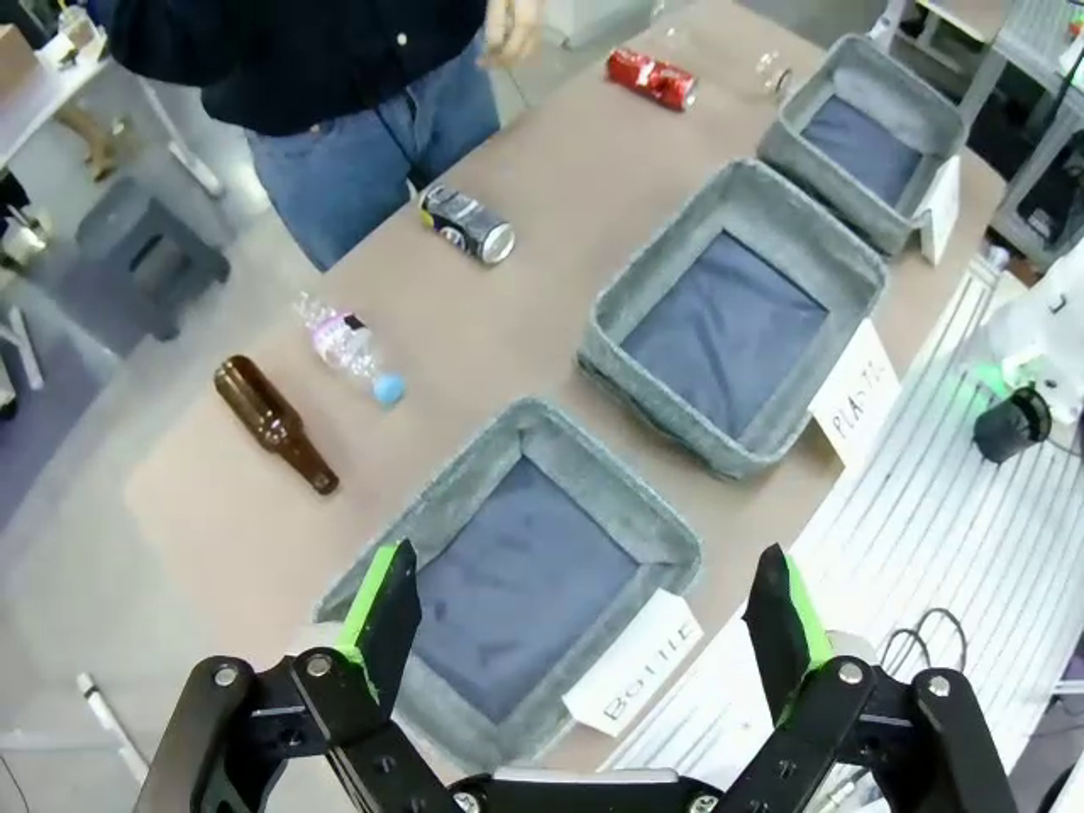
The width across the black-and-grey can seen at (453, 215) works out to 5 centimeters.
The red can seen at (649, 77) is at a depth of 64 centimeters.
